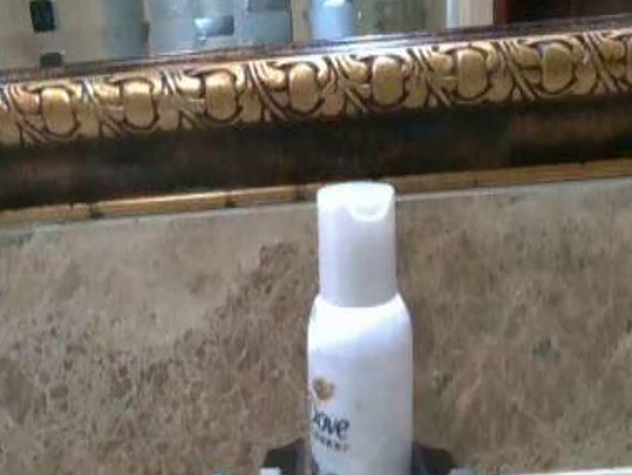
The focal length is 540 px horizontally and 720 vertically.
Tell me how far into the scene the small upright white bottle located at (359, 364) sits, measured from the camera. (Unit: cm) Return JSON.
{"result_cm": 18.1}
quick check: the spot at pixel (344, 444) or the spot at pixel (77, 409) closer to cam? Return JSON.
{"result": "spot at pixel (344, 444)"}
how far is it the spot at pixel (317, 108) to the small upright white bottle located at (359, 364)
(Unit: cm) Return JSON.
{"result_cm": 11.5}
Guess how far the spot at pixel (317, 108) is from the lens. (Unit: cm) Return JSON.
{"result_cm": 26.4}
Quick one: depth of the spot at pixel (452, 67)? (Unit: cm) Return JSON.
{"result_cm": 25.5}
